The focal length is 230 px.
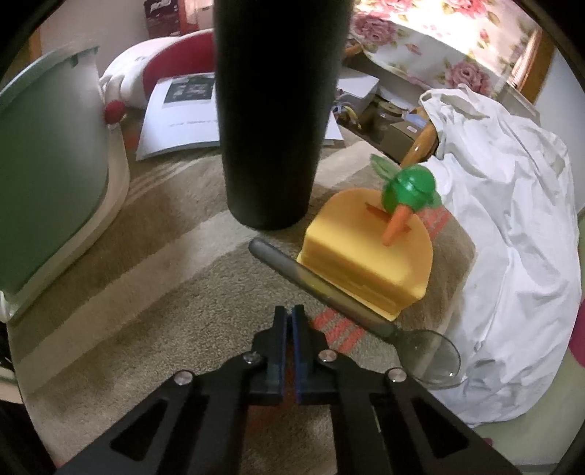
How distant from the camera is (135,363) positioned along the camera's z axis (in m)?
0.102

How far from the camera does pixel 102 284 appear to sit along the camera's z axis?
0.403 ft

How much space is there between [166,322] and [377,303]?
127 millimetres

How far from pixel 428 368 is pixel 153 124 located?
1.079 feet

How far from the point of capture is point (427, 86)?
519 millimetres

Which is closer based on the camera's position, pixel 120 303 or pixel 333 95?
pixel 333 95

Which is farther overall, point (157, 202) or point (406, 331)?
point (157, 202)

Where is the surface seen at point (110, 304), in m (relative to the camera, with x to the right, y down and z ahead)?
(-0.124, 0.035, 0.117)

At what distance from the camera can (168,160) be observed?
0.189 metres

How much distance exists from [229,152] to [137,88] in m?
0.252

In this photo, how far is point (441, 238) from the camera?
0.169 metres

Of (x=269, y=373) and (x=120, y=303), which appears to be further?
(x=120, y=303)

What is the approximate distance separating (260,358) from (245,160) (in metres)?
0.098

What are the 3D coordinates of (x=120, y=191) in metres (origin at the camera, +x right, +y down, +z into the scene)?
(-0.150, -0.056, 0.154)

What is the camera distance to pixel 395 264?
0.352ft

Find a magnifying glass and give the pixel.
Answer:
[366,311]

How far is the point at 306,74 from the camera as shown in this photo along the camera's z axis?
0.071 meters

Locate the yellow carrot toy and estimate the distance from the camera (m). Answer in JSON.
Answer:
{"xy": [369, 249], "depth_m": 0.111}

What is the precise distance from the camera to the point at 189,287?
0.432 ft
